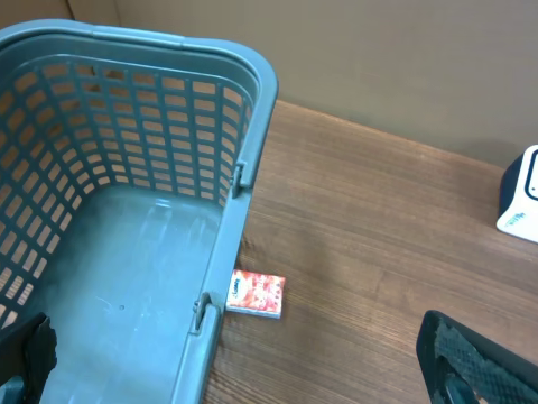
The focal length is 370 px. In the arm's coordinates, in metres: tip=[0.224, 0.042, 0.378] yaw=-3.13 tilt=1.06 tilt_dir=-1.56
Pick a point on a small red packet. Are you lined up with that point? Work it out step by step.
Small red packet: pixel (256, 294)
Where the gripper would land, going straight down: below the image
Error right in the image ≈ 0.026 m
Error up in the image ≈ 0.147 m
Image right, in the arm's axes = (cos(yaw), sin(yaw)) = (cos(-3.13), sin(-3.13)) = (-1.000, -0.012)
Image up, in the arm's axes = (-sin(yaw), cos(yaw)) = (0.012, -1.000)
Move = error right × image right + error up × image up = 0.026 × (-1.000, -0.012) + 0.147 × (0.012, -1.000) = (-0.024, -0.147) m
Goal = tip + move = (0.224, 0.042) + (-0.024, -0.147) = (0.200, -0.105) m
Distance to move = √((-0.024)² + (-0.147)²) = 0.149 m
Lined up (within 0.02 m)? 0.149 ≥ 0.02, so no
